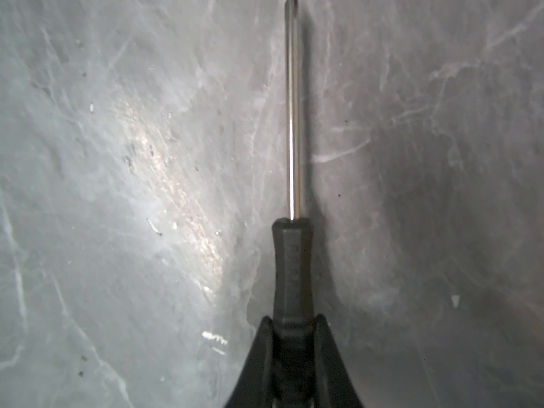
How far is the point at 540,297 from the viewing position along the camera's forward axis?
0.334 feet

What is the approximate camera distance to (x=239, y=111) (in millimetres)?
91

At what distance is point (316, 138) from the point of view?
0.092 meters

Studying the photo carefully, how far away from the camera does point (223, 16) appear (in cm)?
8.6

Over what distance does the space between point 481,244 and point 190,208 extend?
12.9 cm

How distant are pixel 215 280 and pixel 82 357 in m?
0.068

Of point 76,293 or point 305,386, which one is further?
point 76,293

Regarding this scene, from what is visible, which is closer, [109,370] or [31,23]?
[31,23]

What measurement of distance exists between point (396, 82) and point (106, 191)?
0.408 feet

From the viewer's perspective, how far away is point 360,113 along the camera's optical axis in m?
0.090

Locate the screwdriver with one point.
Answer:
[291, 268]

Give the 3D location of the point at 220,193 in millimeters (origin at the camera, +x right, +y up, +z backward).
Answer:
(-21, 4, -96)

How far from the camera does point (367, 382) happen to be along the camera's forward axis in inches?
4.29

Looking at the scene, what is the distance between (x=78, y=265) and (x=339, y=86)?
0.128 meters

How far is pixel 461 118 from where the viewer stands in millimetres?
90

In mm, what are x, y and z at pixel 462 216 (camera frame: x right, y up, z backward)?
(84, -5, -96)

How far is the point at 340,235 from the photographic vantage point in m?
0.098

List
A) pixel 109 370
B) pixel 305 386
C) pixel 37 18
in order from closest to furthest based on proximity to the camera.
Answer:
1. pixel 305 386
2. pixel 37 18
3. pixel 109 370
